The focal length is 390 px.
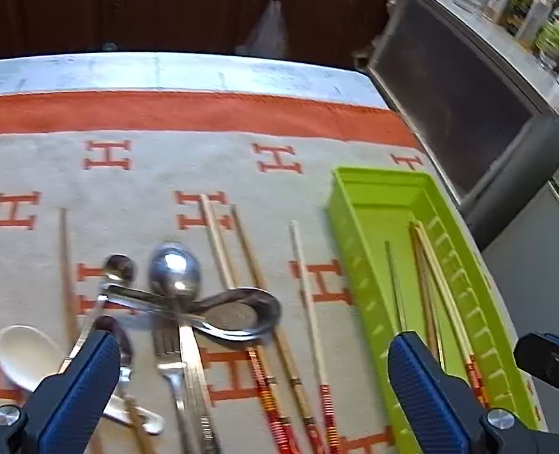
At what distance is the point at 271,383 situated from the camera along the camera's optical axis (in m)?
0.26

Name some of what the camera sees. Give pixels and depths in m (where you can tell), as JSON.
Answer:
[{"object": "fork", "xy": [170, 375], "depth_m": 0.250}, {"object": "white soup spoon", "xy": [32, 356], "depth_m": 0.214}, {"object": "orange-and-cream cloth", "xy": [9, 158], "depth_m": 0.325}, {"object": "tray", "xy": [358, 209]}]

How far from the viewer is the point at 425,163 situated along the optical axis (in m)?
0.48

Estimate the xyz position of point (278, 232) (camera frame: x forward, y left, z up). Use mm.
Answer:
(352, 1, -5)

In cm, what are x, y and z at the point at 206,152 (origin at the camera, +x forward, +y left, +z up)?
(39.2, 7.4, 7.6)

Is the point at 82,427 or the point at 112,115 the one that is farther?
the point at 112,115

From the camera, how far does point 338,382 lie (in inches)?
10.95

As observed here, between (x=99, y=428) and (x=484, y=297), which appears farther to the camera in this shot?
(x=484, y=297)

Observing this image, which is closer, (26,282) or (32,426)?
(32,426)

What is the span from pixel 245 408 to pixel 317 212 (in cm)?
19.8

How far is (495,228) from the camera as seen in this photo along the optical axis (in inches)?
31.63

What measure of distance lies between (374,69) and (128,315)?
1061 mm

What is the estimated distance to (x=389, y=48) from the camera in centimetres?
101.9

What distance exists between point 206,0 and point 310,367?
0.94 meters

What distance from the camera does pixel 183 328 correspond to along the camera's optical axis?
0.27 meters

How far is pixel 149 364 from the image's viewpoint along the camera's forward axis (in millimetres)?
251

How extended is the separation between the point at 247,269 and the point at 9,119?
32.3 centimetres

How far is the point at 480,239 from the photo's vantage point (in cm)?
83.8
